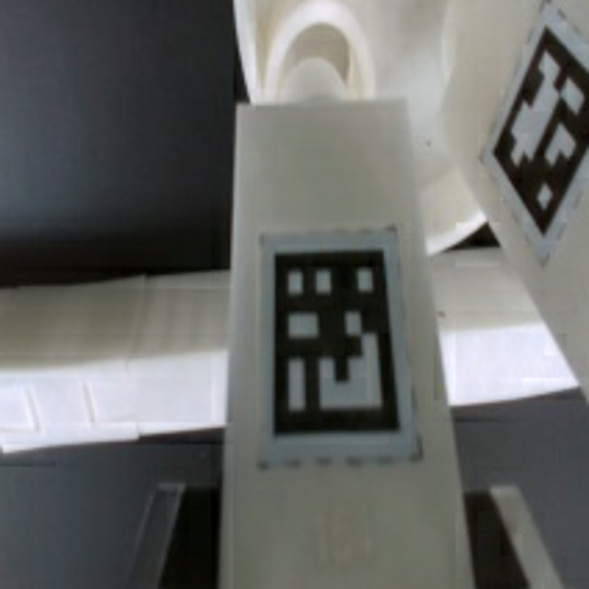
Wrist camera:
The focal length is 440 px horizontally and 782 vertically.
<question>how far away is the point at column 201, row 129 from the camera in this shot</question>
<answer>Approx. 0.161 m</answer>
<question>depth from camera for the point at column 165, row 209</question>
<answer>Approx. 0.171 m</answer>
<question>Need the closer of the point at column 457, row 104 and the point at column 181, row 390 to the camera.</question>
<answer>The point at column 457, row 104</answer>
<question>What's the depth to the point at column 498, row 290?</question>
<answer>Approx. 0.160 m</answer>
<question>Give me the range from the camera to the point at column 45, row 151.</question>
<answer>Approx. 0.162 m</answer>
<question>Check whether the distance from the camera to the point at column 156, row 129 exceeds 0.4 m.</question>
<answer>No</answer>
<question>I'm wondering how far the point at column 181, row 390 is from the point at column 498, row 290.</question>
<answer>Approx. 0.117 m</answer>
